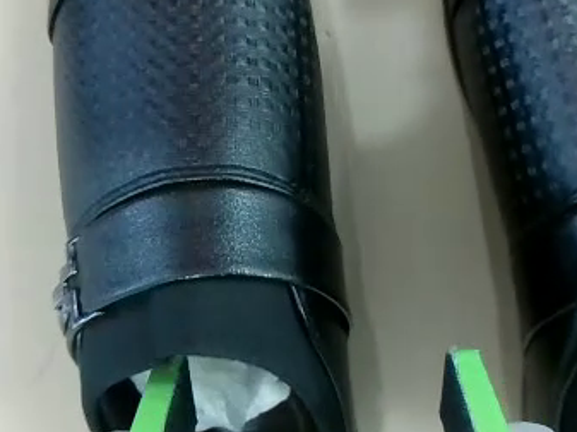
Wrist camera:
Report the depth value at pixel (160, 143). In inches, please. Maybe 5.7 in.
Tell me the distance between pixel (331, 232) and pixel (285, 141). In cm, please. The distance is about 2.6 cm.
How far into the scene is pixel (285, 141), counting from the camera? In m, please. Looks like 0.153 m.
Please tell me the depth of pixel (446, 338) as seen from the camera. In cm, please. Estimated at 22.8 cm.
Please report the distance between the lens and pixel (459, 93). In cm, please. Pixel (459, 93) sits about 20.5 cm away.
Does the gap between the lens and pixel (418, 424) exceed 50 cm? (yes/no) no
